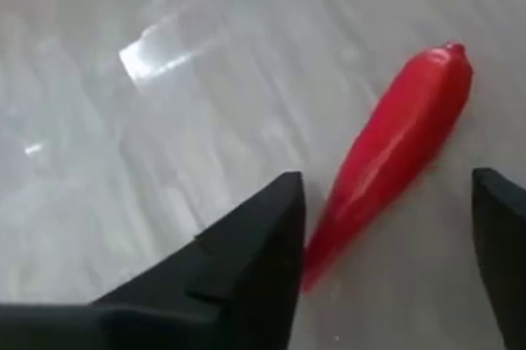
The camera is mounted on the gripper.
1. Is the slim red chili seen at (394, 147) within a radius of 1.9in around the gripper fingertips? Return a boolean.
True
